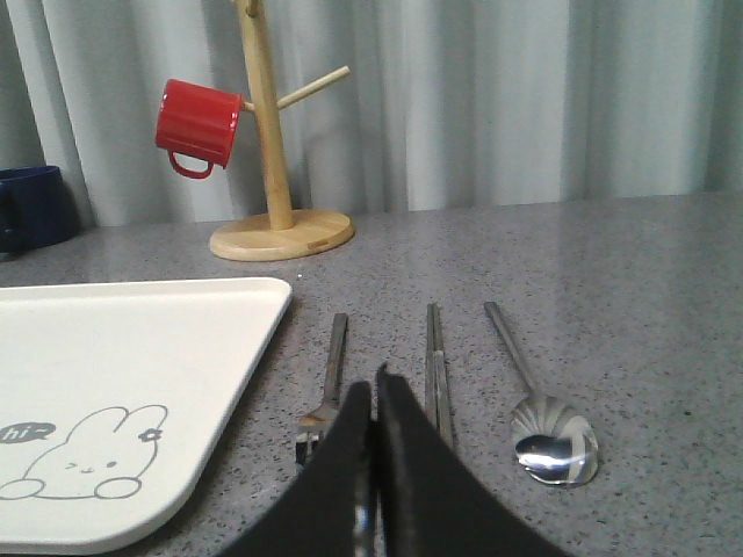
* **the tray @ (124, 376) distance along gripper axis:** 20.6cm
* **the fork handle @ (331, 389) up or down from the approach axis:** down
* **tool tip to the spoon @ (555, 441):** 16.2cm
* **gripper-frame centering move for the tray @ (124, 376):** left 15.3cm, down 11.6cm
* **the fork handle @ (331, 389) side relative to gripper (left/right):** left
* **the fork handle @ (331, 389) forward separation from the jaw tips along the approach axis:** 17.7cm
